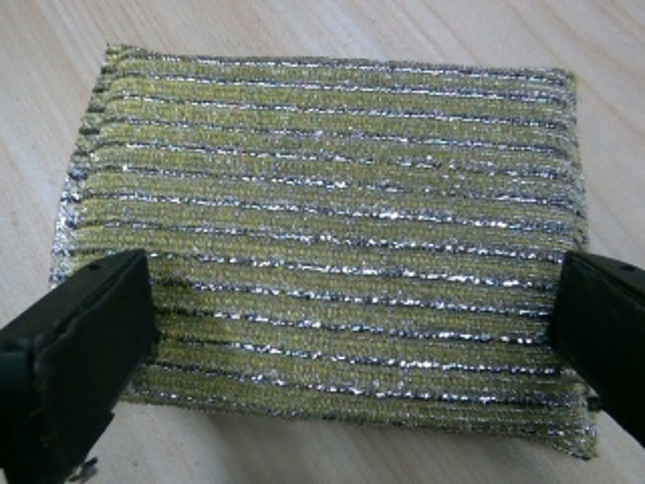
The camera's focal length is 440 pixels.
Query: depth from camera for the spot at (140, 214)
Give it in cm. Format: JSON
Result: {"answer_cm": 9.5}
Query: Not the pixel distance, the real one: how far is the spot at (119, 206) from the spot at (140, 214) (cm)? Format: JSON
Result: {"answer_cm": 0.5}
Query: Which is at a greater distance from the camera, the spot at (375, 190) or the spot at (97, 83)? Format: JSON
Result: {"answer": "spot at (97, 83)"}
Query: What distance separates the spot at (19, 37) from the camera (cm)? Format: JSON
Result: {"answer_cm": 12.9}
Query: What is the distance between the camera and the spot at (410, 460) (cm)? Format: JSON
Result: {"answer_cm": 10.4}
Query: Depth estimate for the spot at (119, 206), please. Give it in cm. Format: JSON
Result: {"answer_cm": 9.6}
